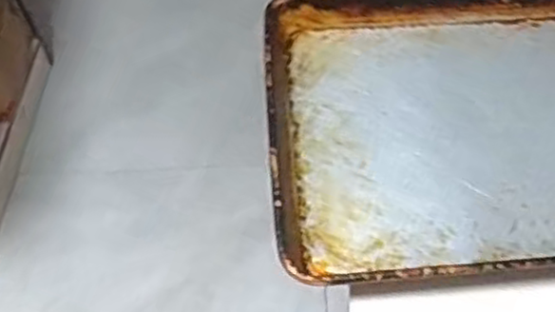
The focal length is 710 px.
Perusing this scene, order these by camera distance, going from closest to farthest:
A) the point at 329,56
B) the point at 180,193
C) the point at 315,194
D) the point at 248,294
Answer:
the point at 315,194 → the point at 329,56 → the point at 248,294 → the point at 180,193

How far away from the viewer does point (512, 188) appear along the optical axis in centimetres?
74.7

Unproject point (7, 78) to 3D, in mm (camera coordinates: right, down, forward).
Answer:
(-657, -185, 1885)

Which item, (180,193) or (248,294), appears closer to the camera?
(248,294)

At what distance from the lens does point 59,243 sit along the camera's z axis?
175.8 cm

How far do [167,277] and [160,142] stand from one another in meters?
0.39

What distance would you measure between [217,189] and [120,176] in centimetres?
24.7

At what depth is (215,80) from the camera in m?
2.04

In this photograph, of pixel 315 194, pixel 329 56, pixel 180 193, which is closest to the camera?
pixel 315 194

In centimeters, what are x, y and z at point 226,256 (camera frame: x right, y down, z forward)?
(-11.9, 24.1, 171.7)

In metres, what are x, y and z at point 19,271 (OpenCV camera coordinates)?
(-0.591, 0.271, 1.728)

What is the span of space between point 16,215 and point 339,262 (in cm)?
130.2

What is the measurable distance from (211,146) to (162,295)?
42.3 centimetres

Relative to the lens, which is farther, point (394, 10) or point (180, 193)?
point (180, 193)

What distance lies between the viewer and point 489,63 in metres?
0.87

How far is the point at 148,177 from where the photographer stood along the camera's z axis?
186.0cm

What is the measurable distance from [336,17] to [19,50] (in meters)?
1.29

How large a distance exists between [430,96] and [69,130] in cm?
133.2

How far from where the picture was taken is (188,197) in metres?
1.82

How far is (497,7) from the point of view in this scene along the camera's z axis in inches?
35.71

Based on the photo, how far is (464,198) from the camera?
2.423ft

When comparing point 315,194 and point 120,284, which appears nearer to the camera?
point 315,194

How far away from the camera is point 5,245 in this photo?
69.44 inches
